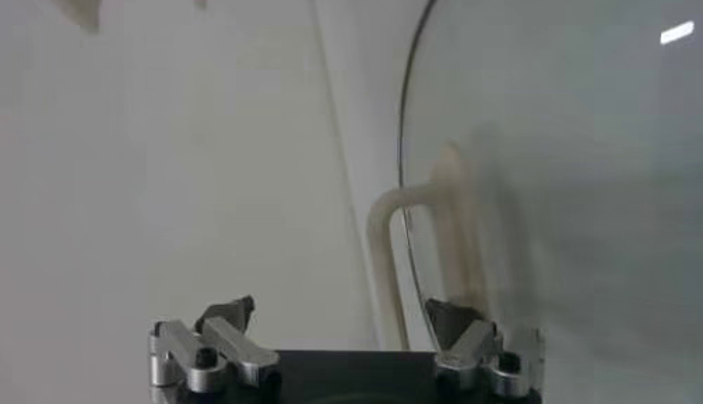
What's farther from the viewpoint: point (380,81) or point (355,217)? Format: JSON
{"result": "point (355,217)"}

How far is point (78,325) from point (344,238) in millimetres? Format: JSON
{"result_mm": 309}

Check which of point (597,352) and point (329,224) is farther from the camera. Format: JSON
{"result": "point (329,224)"}

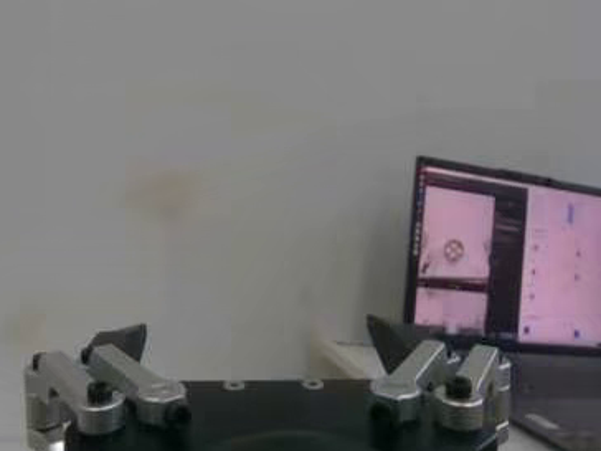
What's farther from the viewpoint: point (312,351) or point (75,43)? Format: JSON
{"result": "point (312,351)"}

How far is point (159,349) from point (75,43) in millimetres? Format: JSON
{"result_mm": 406}

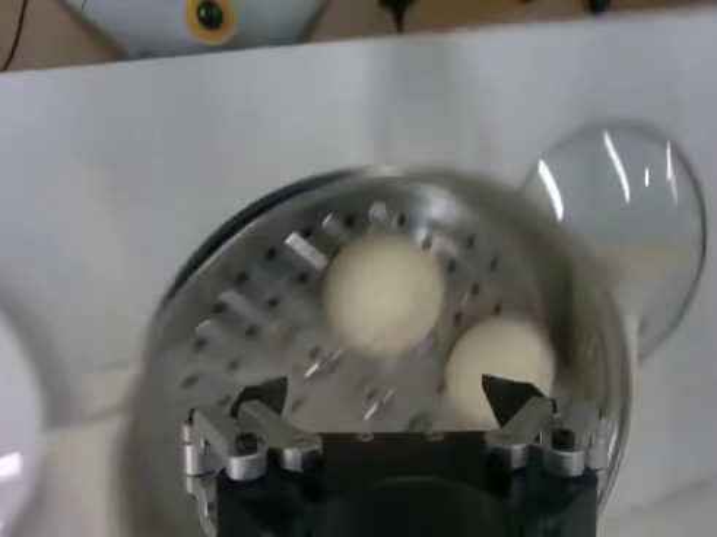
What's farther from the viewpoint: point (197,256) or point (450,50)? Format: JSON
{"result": "point (450,50)"}

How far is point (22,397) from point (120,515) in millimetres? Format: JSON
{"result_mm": 204}

